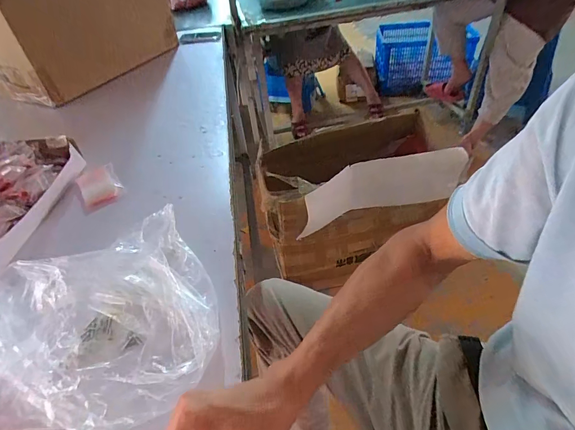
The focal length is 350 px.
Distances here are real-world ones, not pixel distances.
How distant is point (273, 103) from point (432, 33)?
1.219 m

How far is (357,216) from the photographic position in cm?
107.4

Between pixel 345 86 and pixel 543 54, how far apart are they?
113.6 cm

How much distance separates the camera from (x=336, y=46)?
2.108m

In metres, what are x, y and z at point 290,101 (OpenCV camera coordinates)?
(0.022, -0.794, 2.415)

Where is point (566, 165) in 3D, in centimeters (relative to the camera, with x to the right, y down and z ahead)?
(19.7, -3.5, 24.5)

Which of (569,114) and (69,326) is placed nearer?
(569,114)

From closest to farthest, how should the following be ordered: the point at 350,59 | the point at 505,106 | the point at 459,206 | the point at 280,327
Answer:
the point at 459,206 < the point at 280,327 < the point at 505,106 < the point at 350,59

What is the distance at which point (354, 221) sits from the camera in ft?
3.581

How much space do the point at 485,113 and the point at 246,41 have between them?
131.7 centimetres

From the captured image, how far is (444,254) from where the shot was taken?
0.368 m

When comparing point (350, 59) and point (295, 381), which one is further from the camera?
point (350, 59)

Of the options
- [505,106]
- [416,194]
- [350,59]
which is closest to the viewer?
[416,194]

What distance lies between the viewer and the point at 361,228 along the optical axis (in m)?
1.127

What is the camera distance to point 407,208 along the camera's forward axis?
3.658 feet

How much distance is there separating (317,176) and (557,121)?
112.0 cm

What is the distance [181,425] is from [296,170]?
1.107 meters

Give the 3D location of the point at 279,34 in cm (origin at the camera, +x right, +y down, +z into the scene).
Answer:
(-3.6, -84.3, 162.0)

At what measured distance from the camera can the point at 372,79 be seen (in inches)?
104.24

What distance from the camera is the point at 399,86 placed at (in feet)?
8.646

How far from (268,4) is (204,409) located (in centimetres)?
187.7

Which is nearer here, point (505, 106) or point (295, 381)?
point (295, 381)

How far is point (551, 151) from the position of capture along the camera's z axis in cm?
25.5
